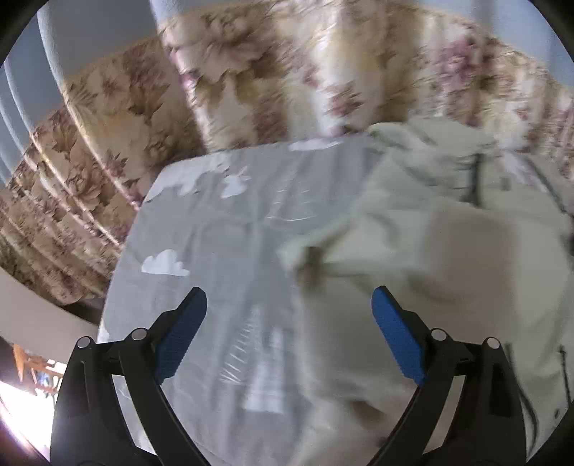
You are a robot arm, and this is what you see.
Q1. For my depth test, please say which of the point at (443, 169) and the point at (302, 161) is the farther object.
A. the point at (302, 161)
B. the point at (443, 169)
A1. A

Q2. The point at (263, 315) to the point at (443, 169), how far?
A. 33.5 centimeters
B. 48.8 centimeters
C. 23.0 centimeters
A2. C

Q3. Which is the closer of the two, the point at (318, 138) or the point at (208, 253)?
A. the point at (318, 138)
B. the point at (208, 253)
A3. B

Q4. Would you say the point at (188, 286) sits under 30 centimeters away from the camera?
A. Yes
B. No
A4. A

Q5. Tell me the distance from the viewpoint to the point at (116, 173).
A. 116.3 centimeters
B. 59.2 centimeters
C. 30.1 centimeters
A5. C

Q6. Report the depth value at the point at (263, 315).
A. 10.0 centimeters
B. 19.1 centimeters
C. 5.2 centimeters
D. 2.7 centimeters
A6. B

